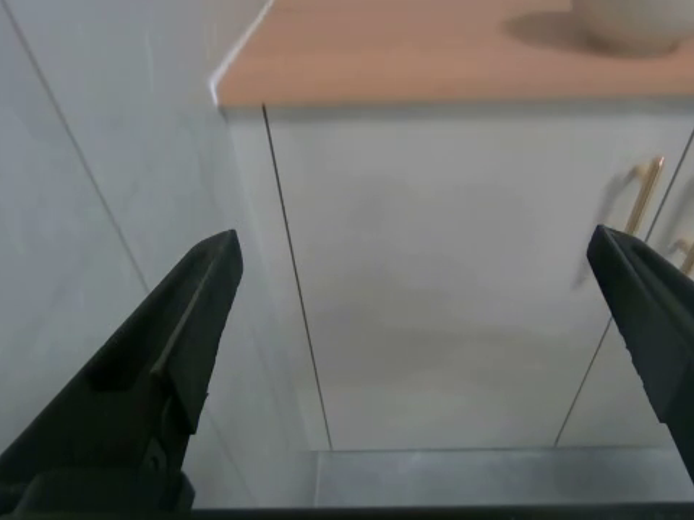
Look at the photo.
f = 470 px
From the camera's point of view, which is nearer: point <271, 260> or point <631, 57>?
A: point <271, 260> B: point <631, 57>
B

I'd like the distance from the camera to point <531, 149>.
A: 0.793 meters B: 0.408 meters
B

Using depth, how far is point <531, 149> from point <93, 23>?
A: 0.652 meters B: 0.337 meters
B

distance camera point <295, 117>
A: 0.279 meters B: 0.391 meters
B

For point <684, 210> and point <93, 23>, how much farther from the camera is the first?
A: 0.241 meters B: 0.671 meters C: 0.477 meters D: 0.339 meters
A

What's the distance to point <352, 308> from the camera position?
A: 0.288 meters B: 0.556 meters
B

